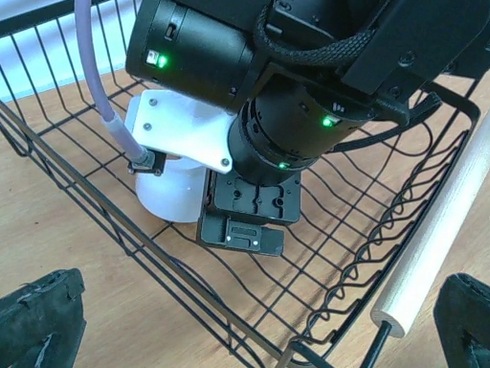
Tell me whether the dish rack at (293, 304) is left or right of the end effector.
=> Right
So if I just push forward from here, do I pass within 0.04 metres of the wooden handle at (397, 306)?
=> No
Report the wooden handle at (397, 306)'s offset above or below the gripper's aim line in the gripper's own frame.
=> Down: 69 millimetres
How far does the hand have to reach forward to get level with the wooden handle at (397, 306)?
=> 60 millimetres
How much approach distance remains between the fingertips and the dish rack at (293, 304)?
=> 197 millimetres
